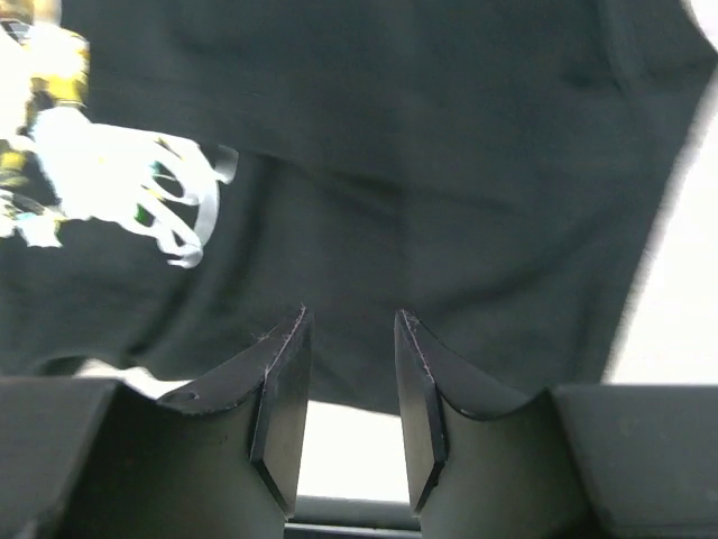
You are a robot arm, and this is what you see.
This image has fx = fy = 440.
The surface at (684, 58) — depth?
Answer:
16.1 cm
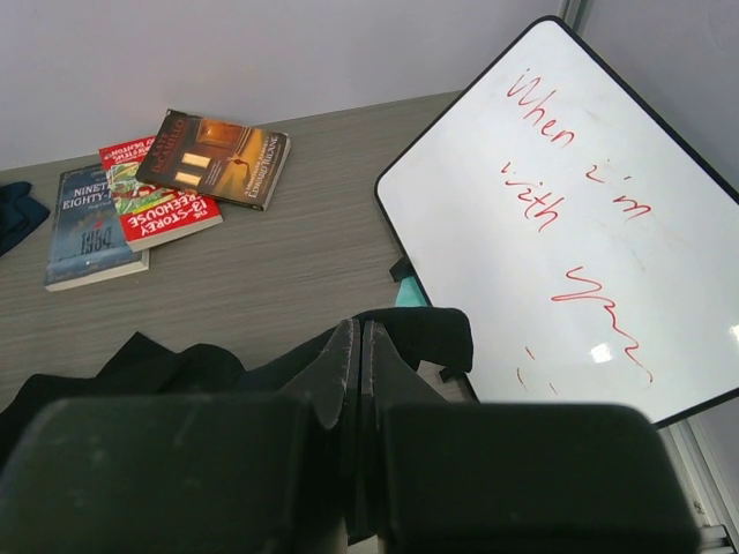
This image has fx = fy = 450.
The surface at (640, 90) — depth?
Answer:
53.4 cm
